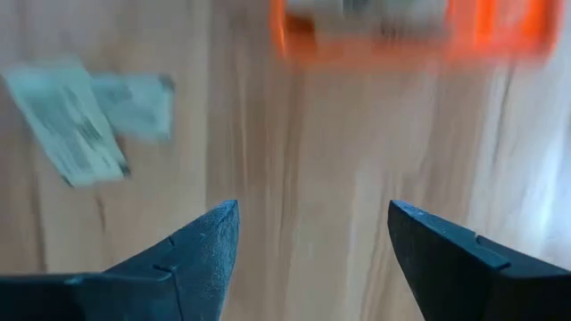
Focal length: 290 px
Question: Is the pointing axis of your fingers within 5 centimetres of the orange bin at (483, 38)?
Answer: Nope

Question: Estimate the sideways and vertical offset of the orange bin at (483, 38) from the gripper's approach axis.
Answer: It's 82 millimetres right and 63 millimetres up in the gripper's frame.

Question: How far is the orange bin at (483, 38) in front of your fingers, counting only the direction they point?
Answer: It's 54 millimetres.

